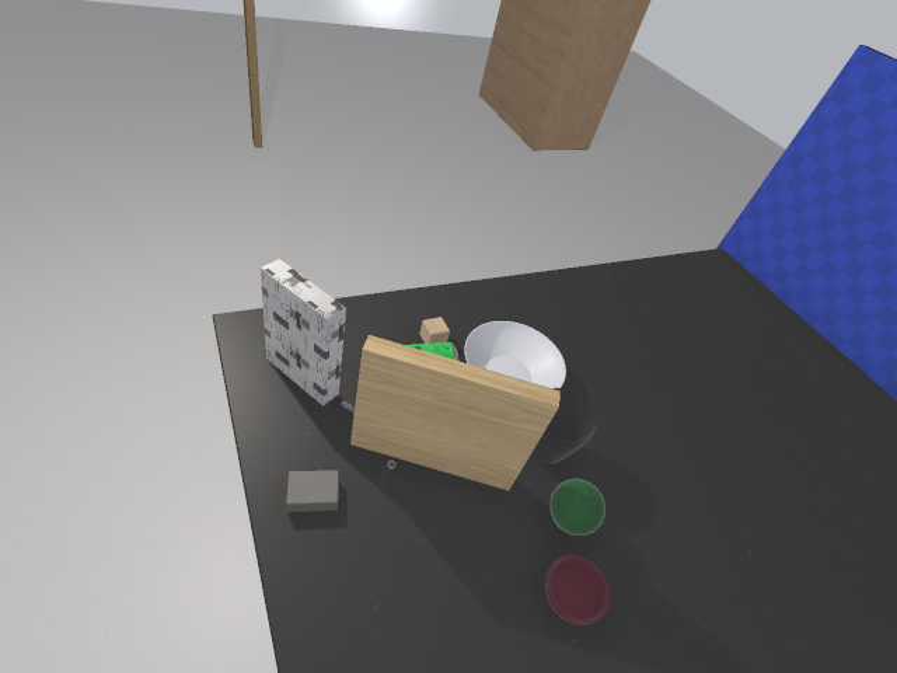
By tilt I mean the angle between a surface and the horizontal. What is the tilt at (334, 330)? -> 90 deg
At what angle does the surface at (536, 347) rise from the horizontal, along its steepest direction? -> 41 deg
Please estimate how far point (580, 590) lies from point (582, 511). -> 90 mm
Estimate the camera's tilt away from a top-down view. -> 45 deg
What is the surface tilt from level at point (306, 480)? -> 0 deg
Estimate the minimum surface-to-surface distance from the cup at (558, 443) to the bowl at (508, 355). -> 14 mm
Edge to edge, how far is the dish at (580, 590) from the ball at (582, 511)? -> 23 mm
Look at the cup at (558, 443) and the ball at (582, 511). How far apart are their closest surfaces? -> 35 mm
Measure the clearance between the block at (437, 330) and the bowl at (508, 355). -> 32 mm
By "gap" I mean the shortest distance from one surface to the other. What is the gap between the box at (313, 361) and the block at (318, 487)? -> 108 mm
